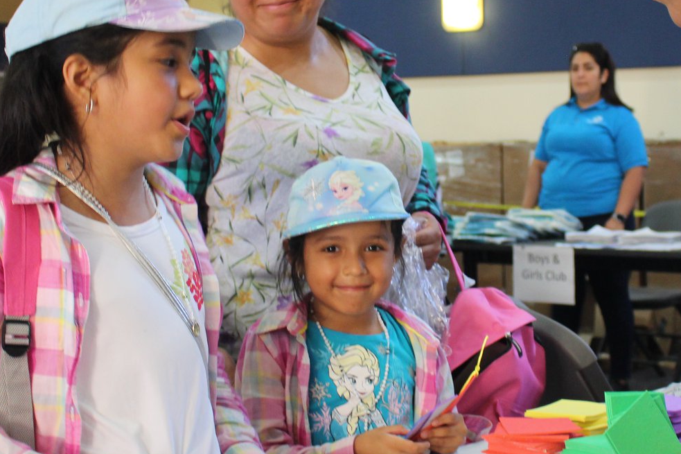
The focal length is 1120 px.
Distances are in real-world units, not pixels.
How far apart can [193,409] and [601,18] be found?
646 centimetres

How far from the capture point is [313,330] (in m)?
2.12

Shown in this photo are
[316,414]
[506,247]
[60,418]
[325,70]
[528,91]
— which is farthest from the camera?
[528,91]

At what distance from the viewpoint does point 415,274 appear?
2.35 metres

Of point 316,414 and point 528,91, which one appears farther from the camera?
point 528,91

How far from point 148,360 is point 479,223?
392 centimetres

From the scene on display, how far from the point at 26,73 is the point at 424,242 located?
39.6 inches

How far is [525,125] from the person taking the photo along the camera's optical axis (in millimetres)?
8002

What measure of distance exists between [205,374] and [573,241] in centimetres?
367

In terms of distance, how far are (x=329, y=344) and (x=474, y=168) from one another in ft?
19.4

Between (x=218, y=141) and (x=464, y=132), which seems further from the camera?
(x=464, y=132)

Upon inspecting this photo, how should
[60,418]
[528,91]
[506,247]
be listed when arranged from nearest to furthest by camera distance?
1. [60,418]
2. [506,247]
3. [528,91]

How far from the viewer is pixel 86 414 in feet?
5.07

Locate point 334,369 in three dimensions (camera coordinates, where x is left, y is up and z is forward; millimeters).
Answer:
(9, -262, 2084)

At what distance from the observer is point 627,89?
24.6 feet

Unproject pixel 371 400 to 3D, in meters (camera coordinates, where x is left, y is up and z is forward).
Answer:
(-0.06, -0.32, 2.07)

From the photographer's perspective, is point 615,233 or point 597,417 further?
point 615,233

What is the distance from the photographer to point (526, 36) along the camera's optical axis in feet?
26.0

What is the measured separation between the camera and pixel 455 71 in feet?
27.1

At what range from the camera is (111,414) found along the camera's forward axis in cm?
155

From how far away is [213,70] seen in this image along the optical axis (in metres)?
2.26

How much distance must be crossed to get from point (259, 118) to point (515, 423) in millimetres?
905

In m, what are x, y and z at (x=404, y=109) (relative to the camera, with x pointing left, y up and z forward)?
(-0.15, 0.28, 2.66)
